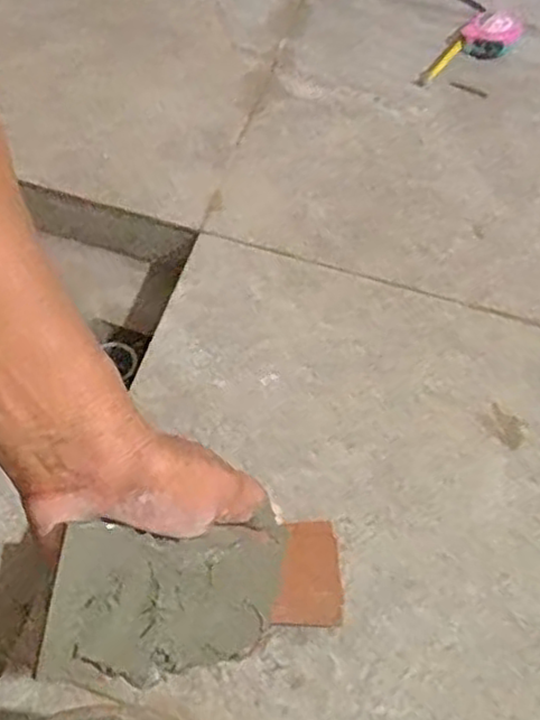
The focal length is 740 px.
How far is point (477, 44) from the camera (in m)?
0.879
